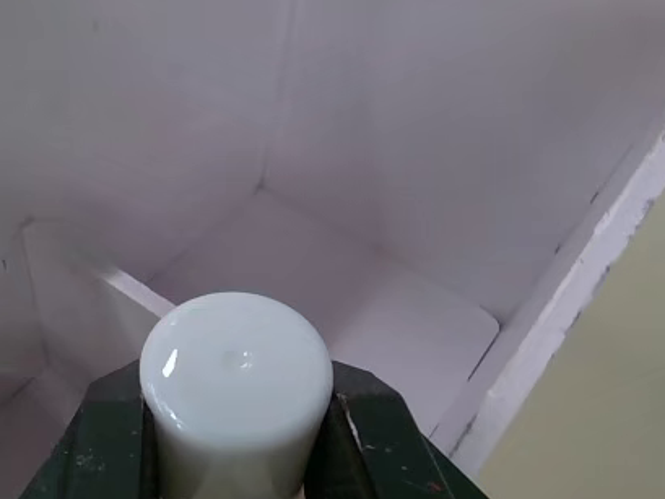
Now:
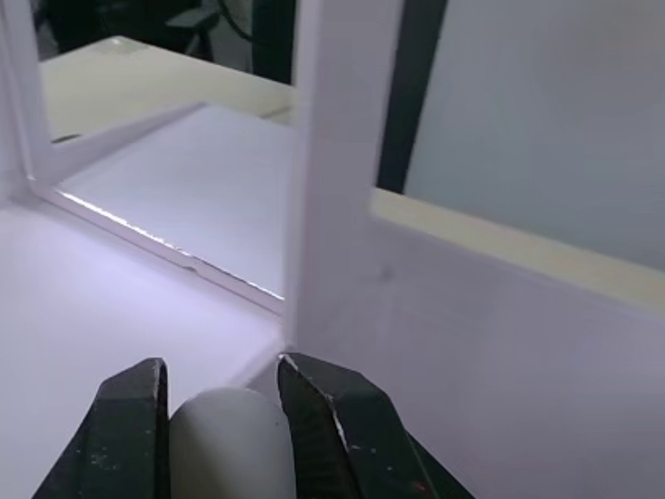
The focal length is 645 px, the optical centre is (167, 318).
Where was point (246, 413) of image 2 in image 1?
moved
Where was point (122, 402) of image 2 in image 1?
on the gripper
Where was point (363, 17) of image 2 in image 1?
out of view
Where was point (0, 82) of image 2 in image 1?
out of view
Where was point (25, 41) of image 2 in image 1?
out of view
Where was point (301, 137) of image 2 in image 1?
out of view
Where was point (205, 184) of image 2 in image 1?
out of view
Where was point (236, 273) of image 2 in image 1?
out of view
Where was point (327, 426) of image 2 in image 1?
on the gripper
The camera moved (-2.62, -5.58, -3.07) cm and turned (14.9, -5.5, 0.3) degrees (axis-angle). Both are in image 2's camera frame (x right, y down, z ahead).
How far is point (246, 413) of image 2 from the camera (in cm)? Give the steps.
Match in image 1: it moved, so can't triangulate
Estimated depth ≈ 8.8 cm
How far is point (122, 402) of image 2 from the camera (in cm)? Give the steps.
Match in image 1: it moves with the camera, so can't triangulate
Estimated depth ≈ 8.0 cm
